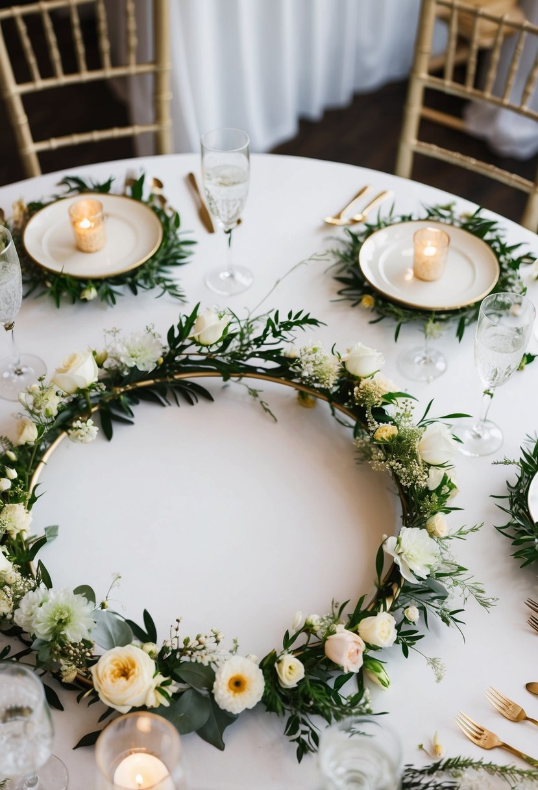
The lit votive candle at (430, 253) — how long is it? 0.07 m
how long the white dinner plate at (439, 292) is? 0.20 m
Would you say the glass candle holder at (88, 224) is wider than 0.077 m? no
